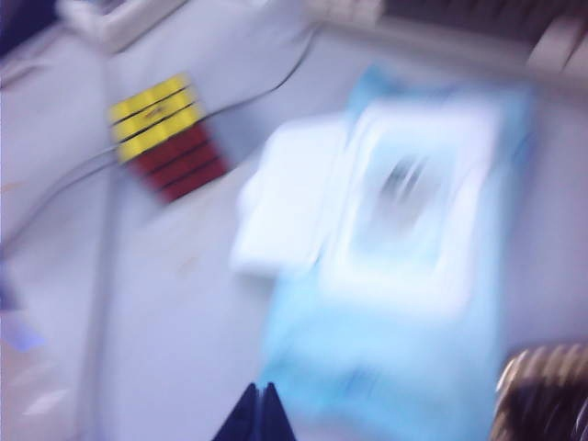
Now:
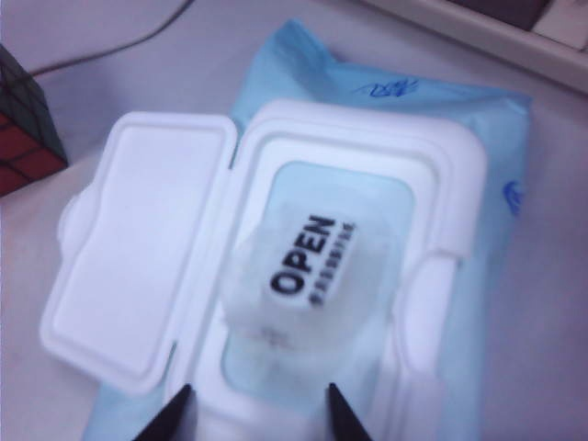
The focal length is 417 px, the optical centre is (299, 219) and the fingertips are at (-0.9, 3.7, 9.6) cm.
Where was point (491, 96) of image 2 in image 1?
[504, 93]
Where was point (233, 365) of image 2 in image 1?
[358, 243]
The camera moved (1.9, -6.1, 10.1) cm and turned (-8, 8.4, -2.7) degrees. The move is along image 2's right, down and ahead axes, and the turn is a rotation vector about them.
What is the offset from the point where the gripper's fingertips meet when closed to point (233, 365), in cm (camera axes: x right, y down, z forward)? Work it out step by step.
In image 1: (358, 243)
Lens distortion: small
With the camera's turn undone = (358, 243) rotated by (8, -8.4, 2.7) degrees = (297, 186)
Disparity in y = 186 - 365 = -179 px
Pixels from centre = 186 - 219 = -33 px
Depth = (focal length × move down - pixels from centre × move ahead) / disparity = (417 × (-6.1) - (-33) × 10.1) / (-179) = (-2543.7 - (-333.3)) / (-179) = -2210.4 / (-179) = 12.3 cm
Right of the camera = (x - centre x) × depth / focal length = (233 - 299) × 12.3 / 417 = -1.9 cm
Down from the camera = (y - centre y) × depth / focal length = (365 - 219) × 12.3 / 417 = 4.3 cm
Offset = (right, down, depth) - fingertips = (-1.9, 4.3, 12.3) - (-0.9, 3.7, 9.6) = (-1.0, 0.6, 2.7) cm
Between the fingers? no
